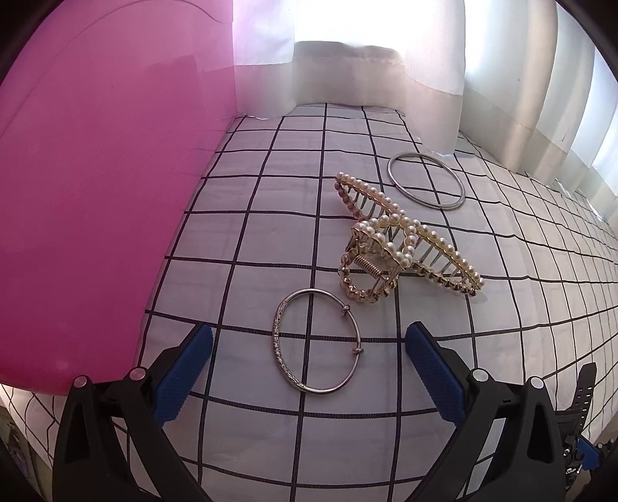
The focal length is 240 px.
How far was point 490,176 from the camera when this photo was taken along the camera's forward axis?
0.19 metres

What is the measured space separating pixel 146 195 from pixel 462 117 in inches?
14.26

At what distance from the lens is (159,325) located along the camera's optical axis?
0.11m

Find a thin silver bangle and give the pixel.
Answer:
(318, 346)

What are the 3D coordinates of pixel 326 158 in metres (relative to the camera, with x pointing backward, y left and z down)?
(-0.188, -0.014, -0.085)

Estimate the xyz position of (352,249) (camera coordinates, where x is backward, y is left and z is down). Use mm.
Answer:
(-112, -20, -4)

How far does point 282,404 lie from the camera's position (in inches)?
3.76

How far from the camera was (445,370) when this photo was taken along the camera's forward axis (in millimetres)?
71

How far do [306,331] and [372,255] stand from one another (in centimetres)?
4.9

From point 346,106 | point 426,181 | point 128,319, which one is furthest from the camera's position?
point 346,106

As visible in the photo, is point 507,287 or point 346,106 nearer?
point 507,287

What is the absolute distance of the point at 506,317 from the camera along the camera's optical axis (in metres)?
0.11

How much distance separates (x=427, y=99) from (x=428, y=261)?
0.515ft

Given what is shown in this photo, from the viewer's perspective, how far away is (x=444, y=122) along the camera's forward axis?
172 mm

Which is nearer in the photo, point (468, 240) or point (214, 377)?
point (214, 377)

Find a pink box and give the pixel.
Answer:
[97,193]

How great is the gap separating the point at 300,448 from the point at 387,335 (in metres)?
0.07

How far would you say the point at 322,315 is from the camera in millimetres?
119

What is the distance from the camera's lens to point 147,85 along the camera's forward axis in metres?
0.07

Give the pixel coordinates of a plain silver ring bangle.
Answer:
(426, 180)
